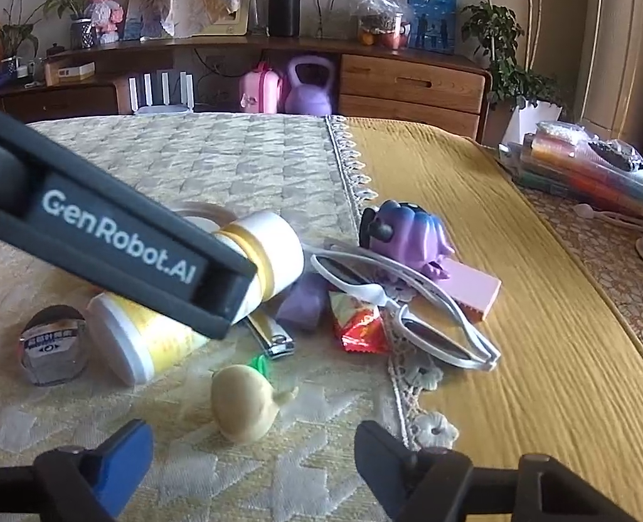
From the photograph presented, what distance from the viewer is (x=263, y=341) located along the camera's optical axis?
0.221m

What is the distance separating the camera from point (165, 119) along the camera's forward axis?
56.8cm

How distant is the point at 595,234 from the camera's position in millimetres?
403

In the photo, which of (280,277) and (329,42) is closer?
(280,277)

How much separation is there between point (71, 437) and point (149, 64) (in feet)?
5.993

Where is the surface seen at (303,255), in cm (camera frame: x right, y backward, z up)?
(-1.0, -26.3, 0.3)

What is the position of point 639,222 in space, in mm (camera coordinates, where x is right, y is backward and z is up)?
(362, -440, 56)

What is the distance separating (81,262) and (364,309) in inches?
6.28

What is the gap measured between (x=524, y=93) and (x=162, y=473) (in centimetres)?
165.7

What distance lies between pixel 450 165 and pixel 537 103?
4.125 feet

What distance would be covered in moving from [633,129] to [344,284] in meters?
1.657

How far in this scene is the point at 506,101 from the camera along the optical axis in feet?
4.838

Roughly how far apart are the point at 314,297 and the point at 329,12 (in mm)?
1789

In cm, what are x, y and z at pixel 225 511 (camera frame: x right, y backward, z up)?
(-3.3, -14.9, -9.0)

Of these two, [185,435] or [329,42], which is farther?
[329,42]

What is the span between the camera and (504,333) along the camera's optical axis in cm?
25.5

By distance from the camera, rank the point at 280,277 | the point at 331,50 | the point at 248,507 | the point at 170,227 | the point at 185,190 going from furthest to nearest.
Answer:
1. the point at 331,50
2. the point at 185,190
3. the point at 280,277
4. the point at 248,507
5. the point at 170,227

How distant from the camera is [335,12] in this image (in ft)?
5.583

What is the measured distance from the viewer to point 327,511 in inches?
6.04

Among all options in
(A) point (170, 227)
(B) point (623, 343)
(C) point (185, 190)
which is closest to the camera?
(A) point (170, 227)

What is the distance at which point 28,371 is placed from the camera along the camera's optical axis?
7.19 inches

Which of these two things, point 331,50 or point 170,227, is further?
point 331,50

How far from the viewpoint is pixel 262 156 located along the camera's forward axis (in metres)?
0.456
